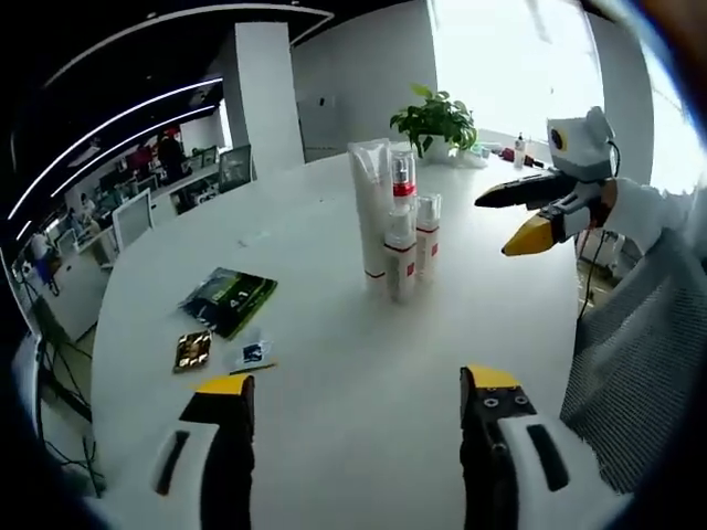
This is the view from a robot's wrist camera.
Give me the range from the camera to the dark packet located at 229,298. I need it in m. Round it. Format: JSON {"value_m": 0.32}
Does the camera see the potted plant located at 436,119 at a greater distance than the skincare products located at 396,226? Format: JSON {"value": true}
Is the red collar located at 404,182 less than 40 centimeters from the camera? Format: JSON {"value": true}
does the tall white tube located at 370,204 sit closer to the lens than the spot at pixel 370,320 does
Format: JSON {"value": true}
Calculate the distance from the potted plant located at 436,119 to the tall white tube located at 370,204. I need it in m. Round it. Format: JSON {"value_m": 0.83}
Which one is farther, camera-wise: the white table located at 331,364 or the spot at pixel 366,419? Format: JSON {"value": "white table located at 331,364"}
